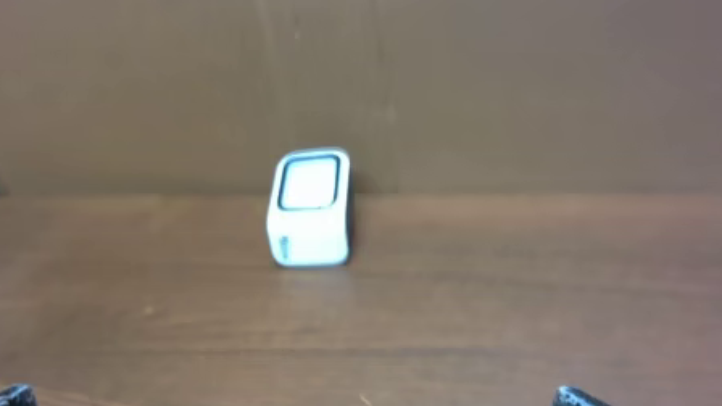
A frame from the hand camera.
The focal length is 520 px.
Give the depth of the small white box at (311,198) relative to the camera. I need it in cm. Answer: 59.8 cm
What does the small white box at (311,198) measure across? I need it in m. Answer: 0.094 m
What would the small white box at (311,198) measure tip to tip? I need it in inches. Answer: 5.7 in
